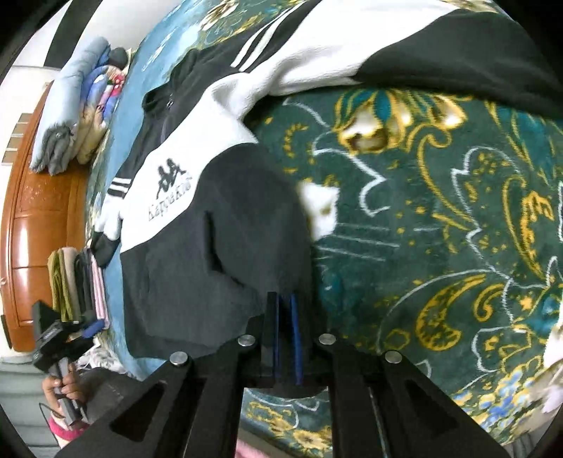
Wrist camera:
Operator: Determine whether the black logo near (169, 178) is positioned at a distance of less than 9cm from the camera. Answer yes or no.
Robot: no
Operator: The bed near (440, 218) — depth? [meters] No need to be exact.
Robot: 0.11
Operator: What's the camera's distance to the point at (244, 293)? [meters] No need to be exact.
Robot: 0.15
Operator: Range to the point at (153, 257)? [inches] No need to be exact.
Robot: 9
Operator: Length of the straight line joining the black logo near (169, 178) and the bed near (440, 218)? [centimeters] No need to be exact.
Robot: 27
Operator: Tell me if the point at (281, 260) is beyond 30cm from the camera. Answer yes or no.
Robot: no
